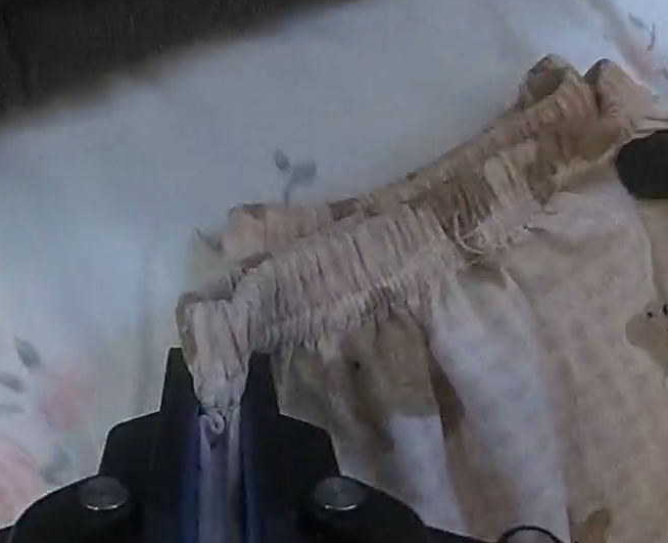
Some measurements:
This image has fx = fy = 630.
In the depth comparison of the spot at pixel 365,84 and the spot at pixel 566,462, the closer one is the spot at pixel 566,462.
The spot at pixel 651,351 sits 15 centimeters from the camera.
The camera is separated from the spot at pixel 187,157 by 14 centimeters.
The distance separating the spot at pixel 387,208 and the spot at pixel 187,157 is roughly 5 centimeters.
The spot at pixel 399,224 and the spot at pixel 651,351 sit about 8 centimeters from each other.
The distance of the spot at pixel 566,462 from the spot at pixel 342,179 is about 9 centimeters.
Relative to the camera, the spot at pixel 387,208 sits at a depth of 14 centimeters.
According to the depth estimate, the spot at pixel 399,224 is 14 centimeters from the camera.
